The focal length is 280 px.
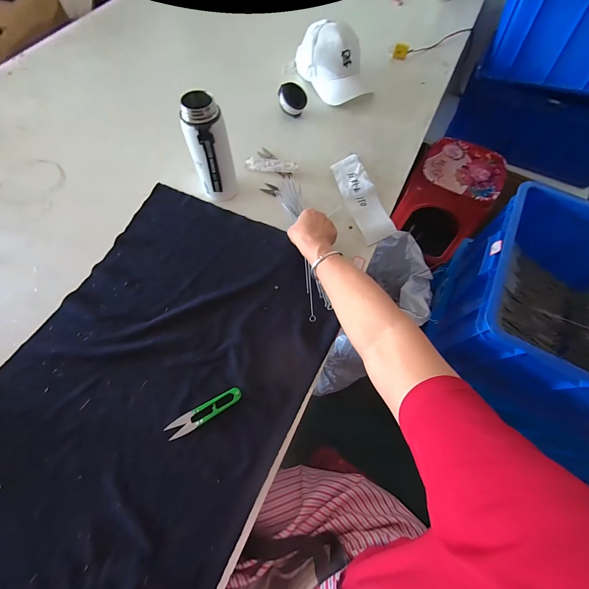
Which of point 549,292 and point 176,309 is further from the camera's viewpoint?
point 549,292

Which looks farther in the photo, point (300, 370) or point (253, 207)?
point (253, 207)

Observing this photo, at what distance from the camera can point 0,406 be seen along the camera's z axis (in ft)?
1.409

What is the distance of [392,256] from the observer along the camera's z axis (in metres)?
0.884

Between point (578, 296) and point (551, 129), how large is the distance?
79.9 cm

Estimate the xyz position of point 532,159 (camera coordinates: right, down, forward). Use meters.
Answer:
(1.038, -0.590, 1.204)

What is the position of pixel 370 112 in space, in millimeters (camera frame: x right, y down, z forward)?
(218, -521, 789)

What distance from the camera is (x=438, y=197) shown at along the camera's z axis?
1.002 m

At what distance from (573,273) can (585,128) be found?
2.497 ft

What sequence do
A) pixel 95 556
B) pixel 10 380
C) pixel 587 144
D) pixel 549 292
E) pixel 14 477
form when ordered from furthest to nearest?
pixel 587 144 → pixel 549 292 → pixel 10 380 → pixel 14 477 → pixel 95 556

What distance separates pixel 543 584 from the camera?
139mm

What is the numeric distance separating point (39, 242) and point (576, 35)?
162.6 cm

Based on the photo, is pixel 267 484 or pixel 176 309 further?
pixel 176 309

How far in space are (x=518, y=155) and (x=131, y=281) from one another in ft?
5.212

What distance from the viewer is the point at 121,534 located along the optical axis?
1.197ft

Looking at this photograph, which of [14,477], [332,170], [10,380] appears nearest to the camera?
[14,477]

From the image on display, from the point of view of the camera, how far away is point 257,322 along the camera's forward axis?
0.499m

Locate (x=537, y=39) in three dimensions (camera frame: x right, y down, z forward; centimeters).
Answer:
(80.6, -84.5, 91.4)

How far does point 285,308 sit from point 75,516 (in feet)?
1.358

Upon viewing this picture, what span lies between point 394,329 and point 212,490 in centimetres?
34.1

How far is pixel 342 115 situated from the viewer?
0.766 m

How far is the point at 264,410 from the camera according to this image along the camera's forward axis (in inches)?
17.09

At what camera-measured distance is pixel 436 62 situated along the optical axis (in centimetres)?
90.5
